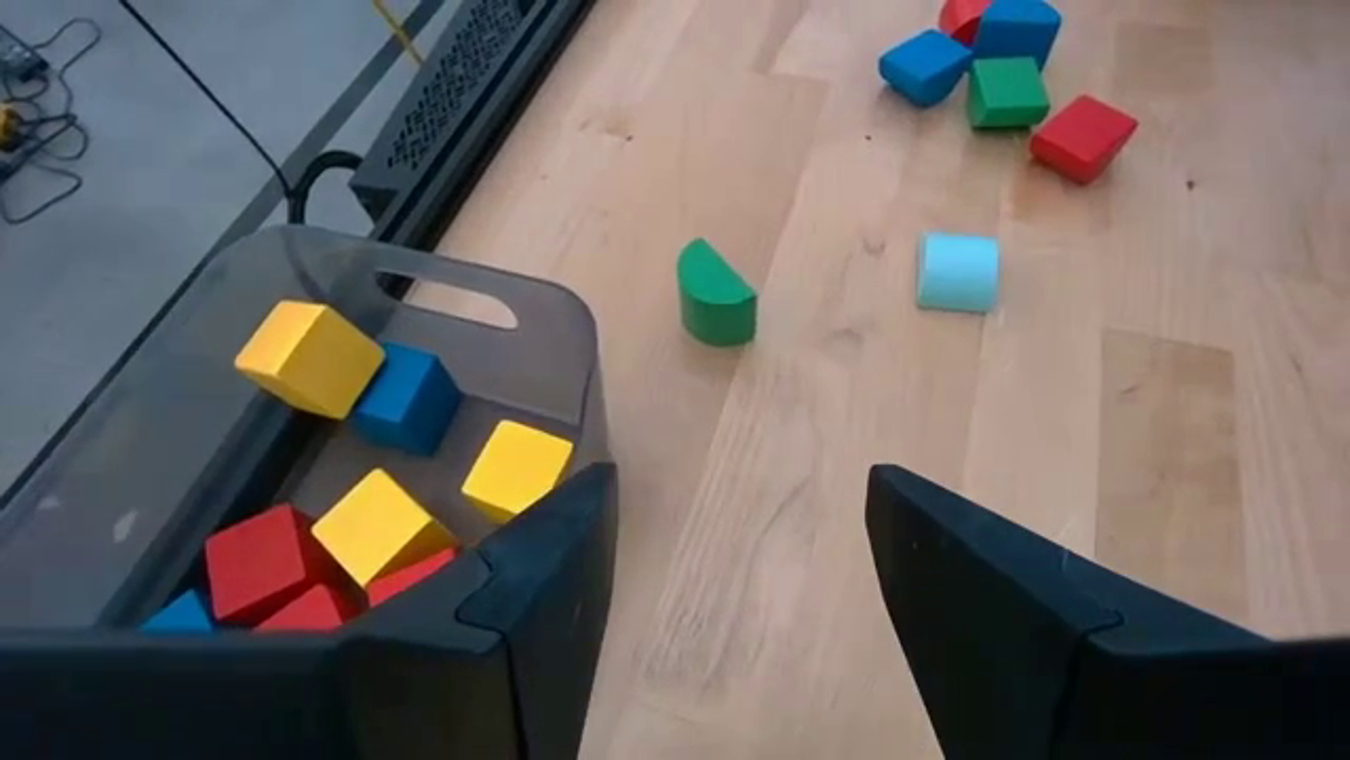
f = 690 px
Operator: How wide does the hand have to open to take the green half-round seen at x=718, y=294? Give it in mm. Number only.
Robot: 29
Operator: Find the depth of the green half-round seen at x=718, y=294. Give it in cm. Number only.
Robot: 26.8
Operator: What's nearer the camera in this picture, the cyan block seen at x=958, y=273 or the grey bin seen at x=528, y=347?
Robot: grey bin
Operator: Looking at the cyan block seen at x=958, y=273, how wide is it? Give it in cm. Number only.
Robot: 3.2
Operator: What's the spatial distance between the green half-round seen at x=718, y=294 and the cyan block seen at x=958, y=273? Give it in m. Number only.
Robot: 0.102
